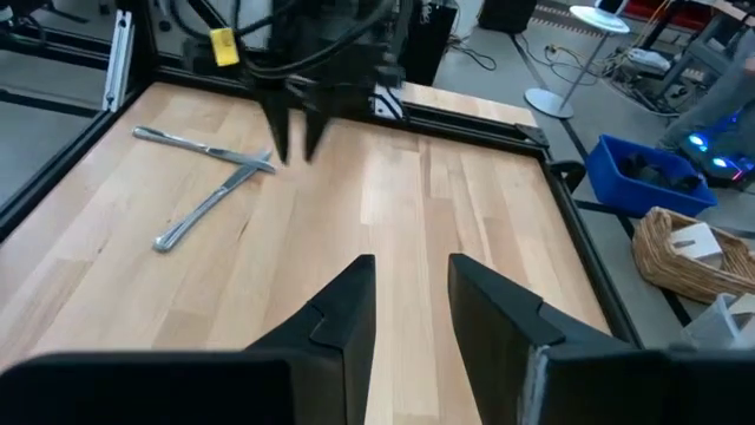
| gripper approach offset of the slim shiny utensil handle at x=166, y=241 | 0.300 metres |
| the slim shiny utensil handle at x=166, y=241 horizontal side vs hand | left |
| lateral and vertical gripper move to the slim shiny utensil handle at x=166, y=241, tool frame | left 0.250 metres, down 0.132 metres |
